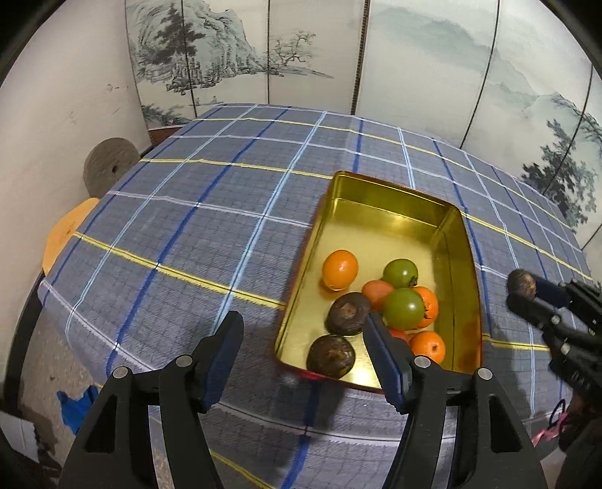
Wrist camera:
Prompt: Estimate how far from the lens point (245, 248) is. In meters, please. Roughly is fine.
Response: 0.26 meters

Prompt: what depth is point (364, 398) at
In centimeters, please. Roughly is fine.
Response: 17 centimeters

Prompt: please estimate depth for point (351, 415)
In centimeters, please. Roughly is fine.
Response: 16 centimeters

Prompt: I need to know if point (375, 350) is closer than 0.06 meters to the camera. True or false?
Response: false

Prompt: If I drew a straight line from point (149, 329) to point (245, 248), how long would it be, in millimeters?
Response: 143 millimeters

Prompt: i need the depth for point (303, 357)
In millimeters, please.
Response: 190 millimeters

